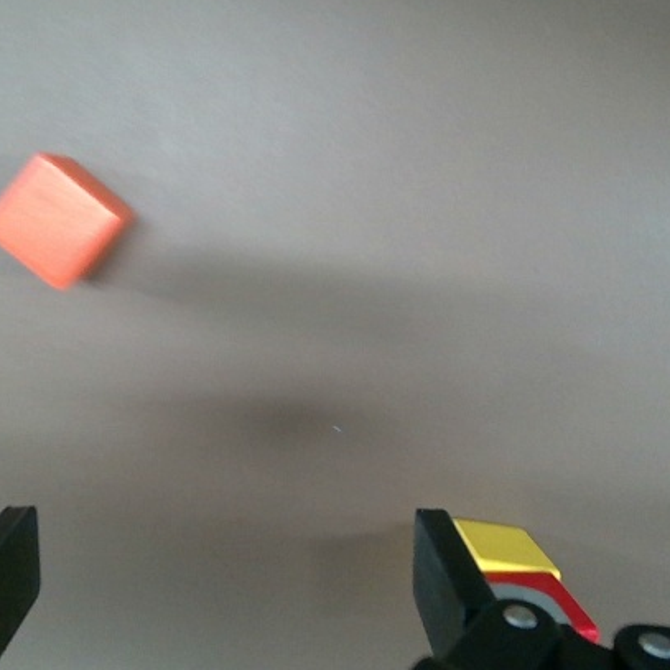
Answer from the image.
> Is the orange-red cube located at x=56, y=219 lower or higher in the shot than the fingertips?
Higher.
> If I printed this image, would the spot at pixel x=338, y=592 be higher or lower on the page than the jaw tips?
Lower.
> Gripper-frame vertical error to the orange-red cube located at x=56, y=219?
7.9 centimeters up.
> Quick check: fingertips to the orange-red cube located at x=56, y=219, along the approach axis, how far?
Roughly 15.9 centimeters.
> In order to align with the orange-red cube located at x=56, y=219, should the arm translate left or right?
Left.
